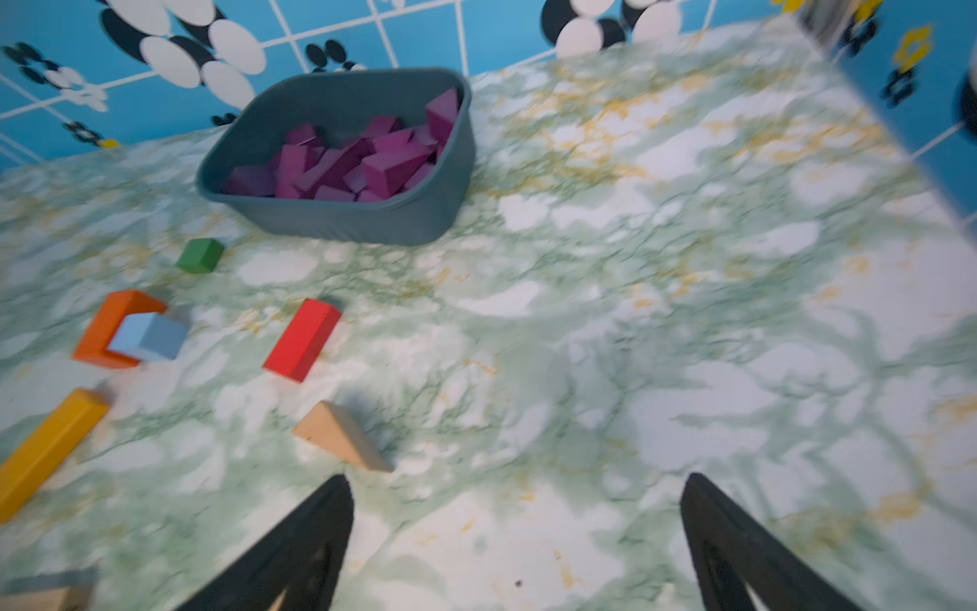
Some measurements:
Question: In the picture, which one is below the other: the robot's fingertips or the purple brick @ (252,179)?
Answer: the robot's fingertips

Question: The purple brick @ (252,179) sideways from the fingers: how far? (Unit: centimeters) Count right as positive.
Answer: -23.6

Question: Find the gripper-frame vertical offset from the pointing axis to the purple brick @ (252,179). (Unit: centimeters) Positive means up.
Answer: +4.0

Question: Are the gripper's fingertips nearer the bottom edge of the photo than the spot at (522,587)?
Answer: no

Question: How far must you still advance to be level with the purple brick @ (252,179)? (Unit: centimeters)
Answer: 25.9

